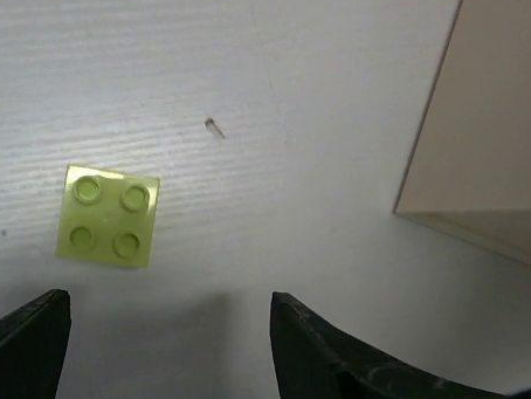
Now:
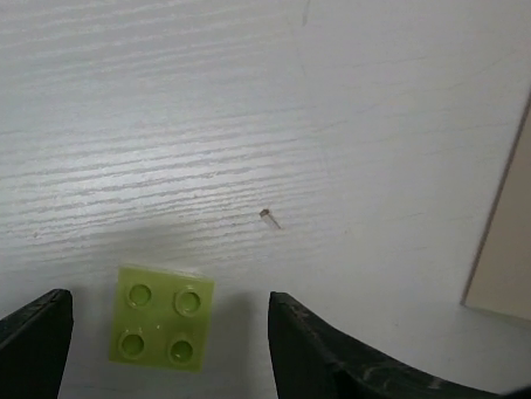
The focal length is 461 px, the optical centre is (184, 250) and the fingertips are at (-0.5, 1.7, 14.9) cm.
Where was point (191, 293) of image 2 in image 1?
[137, 187]
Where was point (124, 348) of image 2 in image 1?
[72, 241]
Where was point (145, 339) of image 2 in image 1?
[93, 232]
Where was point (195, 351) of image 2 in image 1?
[142, 245]
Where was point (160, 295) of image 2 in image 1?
[107, 191]
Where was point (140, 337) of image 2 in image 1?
[88, 230]
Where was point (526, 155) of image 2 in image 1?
[450, 71]
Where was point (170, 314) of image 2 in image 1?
[117, 209]
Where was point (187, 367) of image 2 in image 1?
[136, 265]
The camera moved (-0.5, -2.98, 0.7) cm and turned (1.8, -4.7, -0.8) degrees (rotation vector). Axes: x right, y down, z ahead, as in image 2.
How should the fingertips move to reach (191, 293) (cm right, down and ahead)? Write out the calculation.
Same point in image 1: (137, 187)
Lens distortion: small
With the camera's turn undone = (137, 187) rotated by (-1.8, 4.7, 0.8) degrees = (176, 202)
Disparity in y = 202 − 293 = -91 px
Pixels from centre = 202 − 250 = -48 px
Depth = (focal length × move down − pixels from centre × move ahead) / disparity = (461 × (-2.98) − (-48) × 0.7) / (-91) = (-1373.78 − (-33.6)) / (-91) = -1340.18 / (-91) = 14.7 cm
Right of the camera = (x − centre x) × depth / focal length = (191 − 184) × 14.7 / 461 = 0.2 cm
Down from the camera = (y − centre y) × depth / focal length = (293 − 250) × 14.7 / 461 = 1.4 cm
From the fingertips = (right, down, depth) − fingertips = (0.2, 1.4, 14.7) − (-0.5, 1.7, 14.9) = (0.7, -0.3, -0.2) cm
Between the fingers? yes
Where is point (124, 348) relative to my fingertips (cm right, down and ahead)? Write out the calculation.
Same point in image 1: (72, 241)
Lens distortion: small
With the camera's turn undone = (72, 241) rotated by (-1.8, 4.7, 0.8) degrees = (111, 254)
Disparity in y = 254 − 348 = -94 px
Pixels from centre = 254 − 250 = 4 px
Depth = (focal length × move down − pixels from centre × move ahead) / disparity = (461 × (-2.98) − 4 × 0.7) / (-94) = (-1373.78 − 2.8) / (-94) = -1376.58 / (-94) = 14.6 cm
Right of the camera = (x − centre x) × depth / focal length = (124 − 184) × 14.6 / 461 = -1.9 cm
Down from the camera = (y − centre y) × depth / focal length = (348 − 250) × 14.6 / 461 = 3.1 cm
From the fingertips = (right, down, depth) − fingertips = (-1.9, 3.1, 14.6) − (-0.5, 1.7, 14.9) = (-1.4, 1.4, -0.3) cm
Between the fingers? yes
